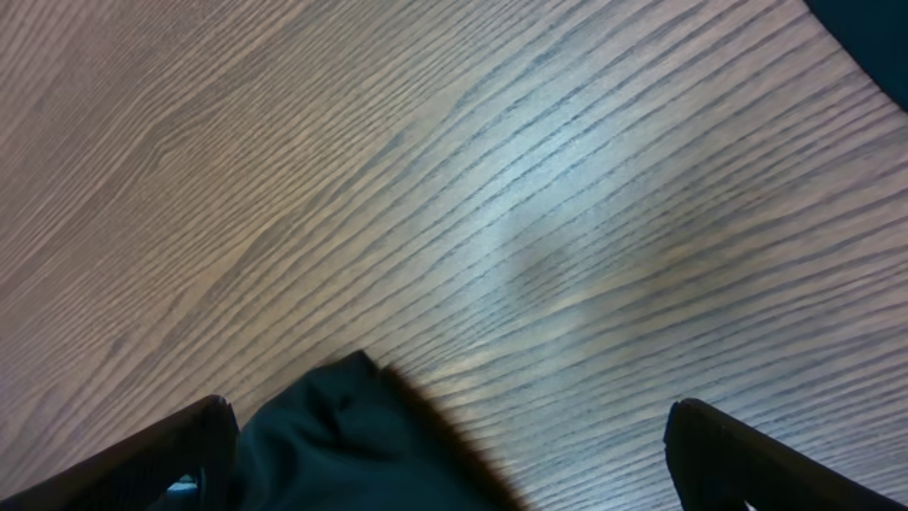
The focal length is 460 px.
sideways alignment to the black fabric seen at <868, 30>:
Right by 0.164 metres.
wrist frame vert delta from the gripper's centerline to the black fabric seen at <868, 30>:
Up by 0.076 metres.
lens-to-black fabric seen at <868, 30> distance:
0.180 metres.
